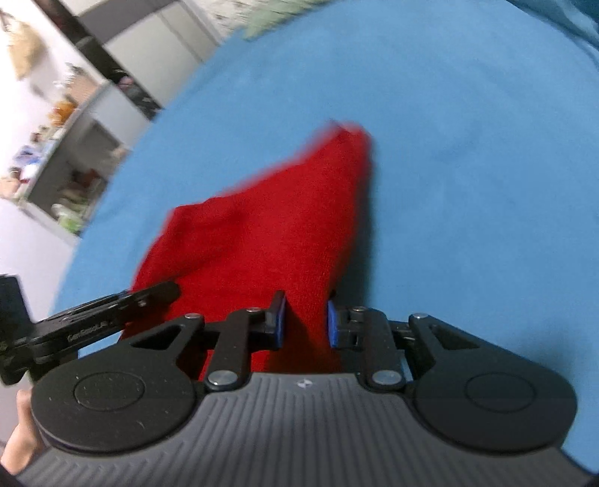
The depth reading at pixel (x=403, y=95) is 0.312 m.
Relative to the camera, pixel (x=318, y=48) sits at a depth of 0.567 m.
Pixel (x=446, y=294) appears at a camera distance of 0.169 m.
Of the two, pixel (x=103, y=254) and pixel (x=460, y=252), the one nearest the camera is pixel (x=460, y=252).
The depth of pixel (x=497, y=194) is 0.184 m.
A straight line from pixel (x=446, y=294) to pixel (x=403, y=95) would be 0.265 m long.
